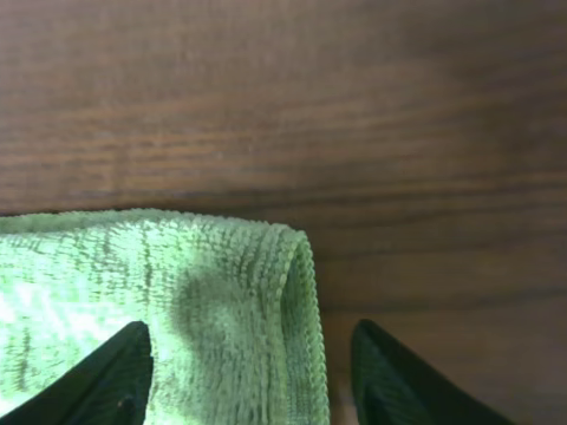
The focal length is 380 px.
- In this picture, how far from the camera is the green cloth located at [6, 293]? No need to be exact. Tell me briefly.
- 12 centimetres from the camera.
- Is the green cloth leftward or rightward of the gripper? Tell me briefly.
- Pretty sure it's left.
